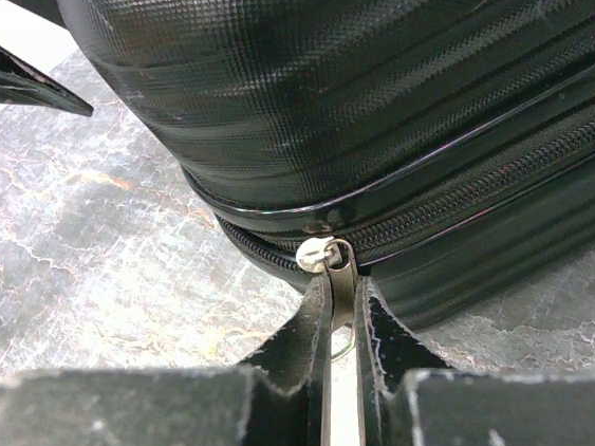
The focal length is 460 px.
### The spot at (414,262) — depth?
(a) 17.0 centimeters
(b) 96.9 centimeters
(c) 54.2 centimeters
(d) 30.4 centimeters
(a) 17.0 centimeters

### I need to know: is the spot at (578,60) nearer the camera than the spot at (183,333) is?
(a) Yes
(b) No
(a) Yes

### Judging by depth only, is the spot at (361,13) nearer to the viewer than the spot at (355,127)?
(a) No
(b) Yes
(b) Yes

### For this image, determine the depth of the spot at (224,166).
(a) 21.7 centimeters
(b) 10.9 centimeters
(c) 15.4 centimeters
(c) 15.4 centimeters

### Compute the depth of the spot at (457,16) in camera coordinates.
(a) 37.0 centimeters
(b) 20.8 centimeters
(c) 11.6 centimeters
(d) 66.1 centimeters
(c) 11.6 centimeters

